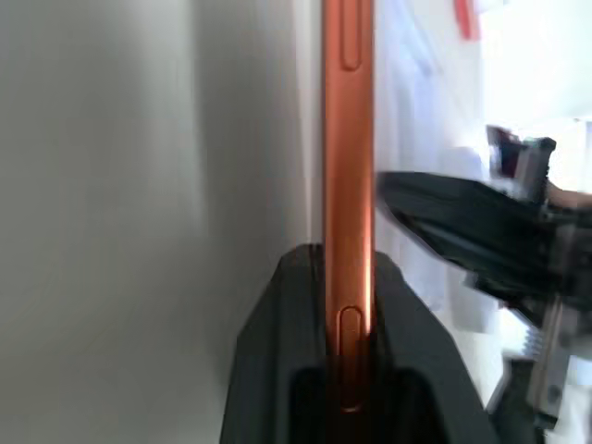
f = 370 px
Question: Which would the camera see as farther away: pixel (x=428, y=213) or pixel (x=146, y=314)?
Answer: pixel (x=428, y=213)

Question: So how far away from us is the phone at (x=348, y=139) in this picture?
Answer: roughly 6.6 cm

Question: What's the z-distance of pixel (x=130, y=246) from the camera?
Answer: roughly 7.8 cm

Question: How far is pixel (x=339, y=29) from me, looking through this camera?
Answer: roughly 6.6 cm

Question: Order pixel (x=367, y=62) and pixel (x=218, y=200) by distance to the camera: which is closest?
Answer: pixel (x=367, y=62)

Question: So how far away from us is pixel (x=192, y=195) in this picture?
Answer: roughly 9.0 cm

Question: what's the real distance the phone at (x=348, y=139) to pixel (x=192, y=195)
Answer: roughly 4.3 cm

